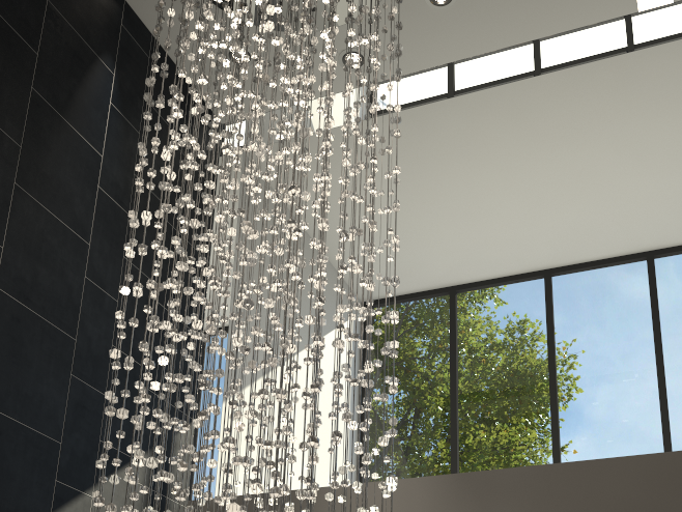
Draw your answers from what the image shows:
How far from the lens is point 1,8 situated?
470cm

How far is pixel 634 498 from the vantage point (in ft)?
14.6

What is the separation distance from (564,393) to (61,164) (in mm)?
4437

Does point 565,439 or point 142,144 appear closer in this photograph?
point 142,144

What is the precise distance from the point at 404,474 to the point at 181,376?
14.7 feet

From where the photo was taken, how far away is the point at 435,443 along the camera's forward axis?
7.60 meters

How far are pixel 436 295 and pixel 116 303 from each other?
3.99 m

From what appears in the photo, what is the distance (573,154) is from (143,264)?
10.7ft

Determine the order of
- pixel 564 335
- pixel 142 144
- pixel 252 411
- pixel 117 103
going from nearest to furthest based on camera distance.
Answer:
pixel 252 411 → pixel 142 144 → pixel 117 103 → pixel 564 335

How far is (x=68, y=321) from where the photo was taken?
15.0 feet

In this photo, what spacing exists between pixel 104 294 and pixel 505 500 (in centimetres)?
243

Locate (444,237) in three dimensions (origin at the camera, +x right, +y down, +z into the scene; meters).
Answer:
(0.86, -0.14, 7.69)

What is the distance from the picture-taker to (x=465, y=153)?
680cm

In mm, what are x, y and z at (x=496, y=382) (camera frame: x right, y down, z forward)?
(1350, 1078, 7667)

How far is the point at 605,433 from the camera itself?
7.05m

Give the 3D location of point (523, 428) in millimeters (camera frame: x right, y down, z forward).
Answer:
(1536, 1420, 7349)

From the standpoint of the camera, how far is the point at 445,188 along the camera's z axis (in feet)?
23.4

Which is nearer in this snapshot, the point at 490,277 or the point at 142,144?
the point at 142,144

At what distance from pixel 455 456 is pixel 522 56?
322cm

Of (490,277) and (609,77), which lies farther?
(490,277)

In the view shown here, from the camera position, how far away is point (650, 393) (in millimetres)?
7082

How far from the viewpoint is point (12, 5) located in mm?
4786

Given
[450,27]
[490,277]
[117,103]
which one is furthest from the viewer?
[490,277]
